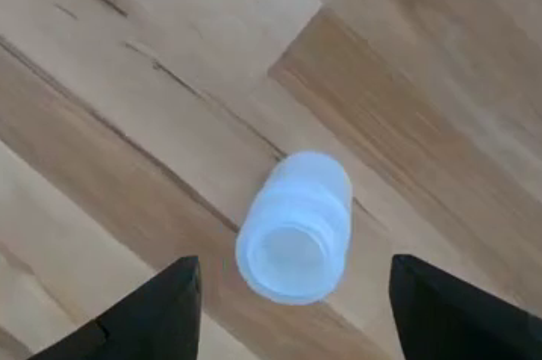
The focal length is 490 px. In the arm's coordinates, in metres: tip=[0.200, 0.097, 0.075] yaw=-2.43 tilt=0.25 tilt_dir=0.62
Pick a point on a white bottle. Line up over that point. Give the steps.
White bottle: at (294, 227)
Spot straight below the gripper: (317, 239)
Offset right in the image ≈ -0.007 m
Offset up in the image ≈ 0.003 m
Image right, in the arm's axes = (cos(yaw), sin(yaw)) = (cos(-2.43), sin(-2.43)) = (-0.757, -0.653)
Image up, in the arm's axes = (-sin(yaw), cos(yaw)) = (0.653, -0.757)
Move = offset right × image right + offset up × image up = -0.007 × (-0.757, -0.653) + 0.003 × (0.653, -0.757) = (0.007, 0.002) m
Goal = tip + move = (0.200, 0.097) + (0.007, 0.002) = (0.207, 0.099) m
Distance to move = √(0.007² + 0.002²) = 0.007 m
Lined up before moving (within 0.02 m)? 0.007 < 0.02, so yes
